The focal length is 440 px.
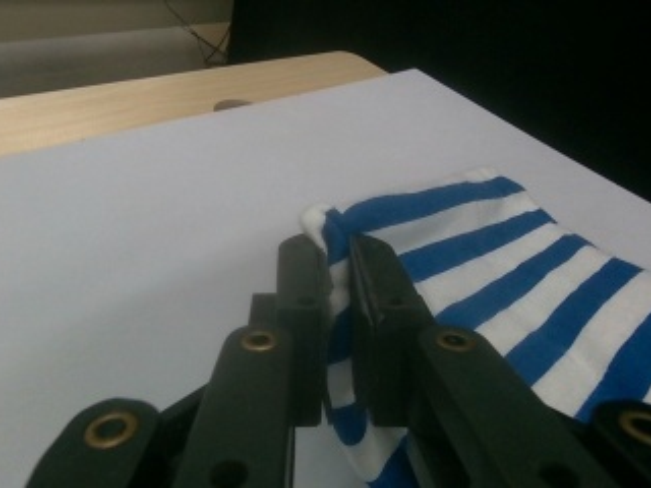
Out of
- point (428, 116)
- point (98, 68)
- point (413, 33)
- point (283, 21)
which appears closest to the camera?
point (428, 116)

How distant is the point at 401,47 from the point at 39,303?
1.084m

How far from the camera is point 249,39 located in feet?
4.089

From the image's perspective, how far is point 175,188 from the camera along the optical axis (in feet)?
0.876

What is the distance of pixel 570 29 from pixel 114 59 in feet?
4.848

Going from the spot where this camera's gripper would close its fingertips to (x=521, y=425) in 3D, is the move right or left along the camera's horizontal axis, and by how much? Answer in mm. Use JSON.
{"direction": "right", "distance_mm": 23}

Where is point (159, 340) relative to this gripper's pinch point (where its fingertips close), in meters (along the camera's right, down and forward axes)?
(-0.075, 0.036, 0.079)

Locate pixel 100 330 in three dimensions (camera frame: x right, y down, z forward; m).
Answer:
(-0.100, 0.038, 0.188)

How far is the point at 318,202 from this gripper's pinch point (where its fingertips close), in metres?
0.184

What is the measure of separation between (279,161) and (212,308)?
0.456 feet

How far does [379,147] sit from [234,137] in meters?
0.120

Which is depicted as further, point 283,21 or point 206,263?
point 283,21

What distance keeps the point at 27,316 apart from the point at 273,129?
22.3cm

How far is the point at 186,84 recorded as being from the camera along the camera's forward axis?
0.407 m

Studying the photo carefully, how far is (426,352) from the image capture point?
0.068 meters

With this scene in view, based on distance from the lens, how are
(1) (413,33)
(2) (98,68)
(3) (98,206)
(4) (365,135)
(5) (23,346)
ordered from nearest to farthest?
(5) (23,346), (3) (98,206), (4) (365,135), (1) (413,33), (2) (98,68)

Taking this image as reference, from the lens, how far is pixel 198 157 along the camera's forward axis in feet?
0.968

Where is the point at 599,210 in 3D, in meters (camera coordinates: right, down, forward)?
(0.230, -0.028, 0.390)

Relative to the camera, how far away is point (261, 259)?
0.800 feet

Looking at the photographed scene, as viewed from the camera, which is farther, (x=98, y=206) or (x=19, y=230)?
(x=98, y=206)

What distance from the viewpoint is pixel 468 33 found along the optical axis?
95.1 centimetres

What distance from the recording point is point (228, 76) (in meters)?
0.441

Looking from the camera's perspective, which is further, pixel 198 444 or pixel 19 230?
pixel 19 230

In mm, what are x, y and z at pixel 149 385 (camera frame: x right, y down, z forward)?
(-73, 59, 178)

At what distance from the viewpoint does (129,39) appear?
1.681 m

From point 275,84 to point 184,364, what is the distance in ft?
1.130

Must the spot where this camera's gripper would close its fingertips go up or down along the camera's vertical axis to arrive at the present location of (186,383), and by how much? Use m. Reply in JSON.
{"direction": "down", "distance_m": 0.052}
